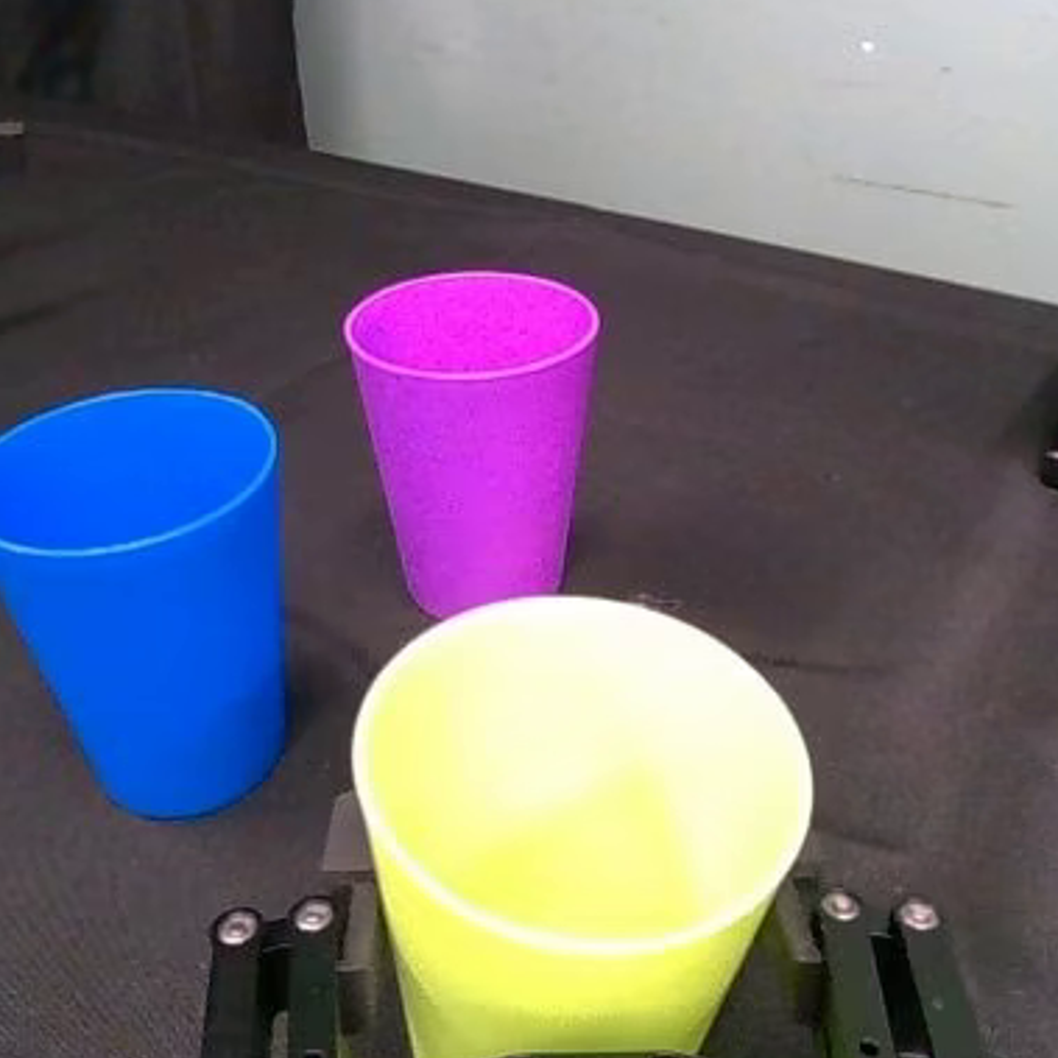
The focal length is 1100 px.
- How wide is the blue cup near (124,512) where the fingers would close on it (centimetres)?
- about 5 centimetres
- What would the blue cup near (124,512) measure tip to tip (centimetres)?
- about 9 centimetres
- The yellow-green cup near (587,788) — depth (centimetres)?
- about 18 centimetres
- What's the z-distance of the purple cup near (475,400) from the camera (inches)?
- about 10 inches
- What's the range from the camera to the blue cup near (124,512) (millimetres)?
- about 256 millimetres
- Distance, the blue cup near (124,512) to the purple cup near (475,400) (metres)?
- about 0.09 metres
